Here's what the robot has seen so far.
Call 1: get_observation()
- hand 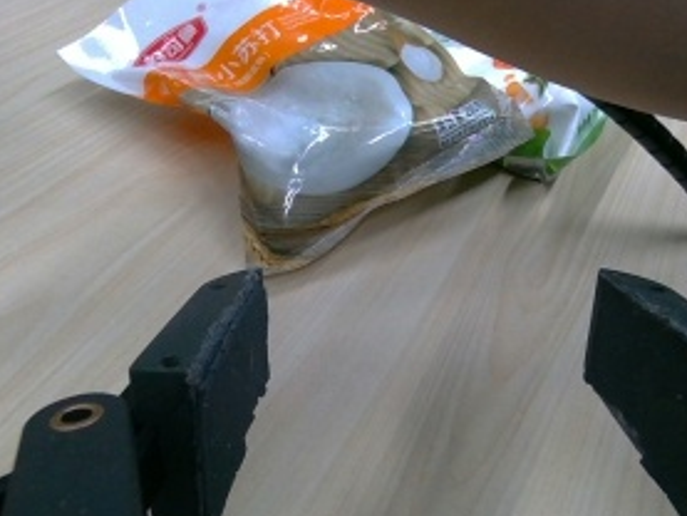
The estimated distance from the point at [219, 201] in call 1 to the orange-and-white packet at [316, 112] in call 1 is 0.062 m.
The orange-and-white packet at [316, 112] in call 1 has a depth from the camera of 0.247 m.
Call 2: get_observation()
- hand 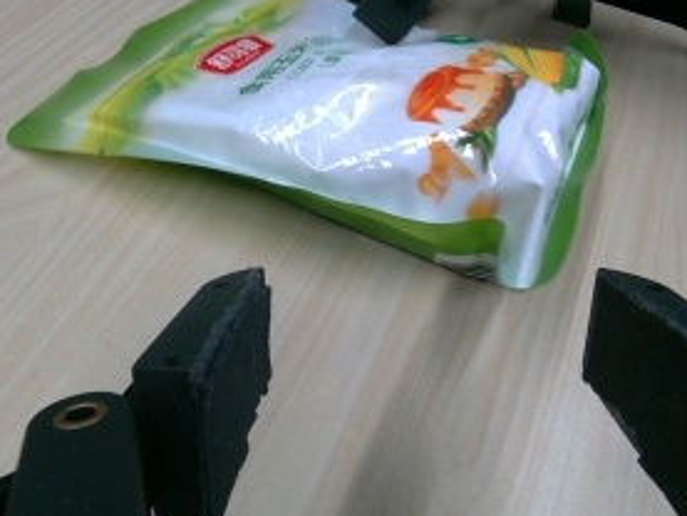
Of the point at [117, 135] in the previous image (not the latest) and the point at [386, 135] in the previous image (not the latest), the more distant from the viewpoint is the point at [117, 135] in the previous image (not the latest).
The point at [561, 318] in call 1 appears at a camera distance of 0.215 m.
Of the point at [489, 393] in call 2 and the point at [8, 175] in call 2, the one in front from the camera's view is the point at [489, 393] in call 2.
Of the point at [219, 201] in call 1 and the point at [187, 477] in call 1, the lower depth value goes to the point at [187, 477] in call 1.
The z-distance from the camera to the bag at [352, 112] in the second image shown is 0.187 m.
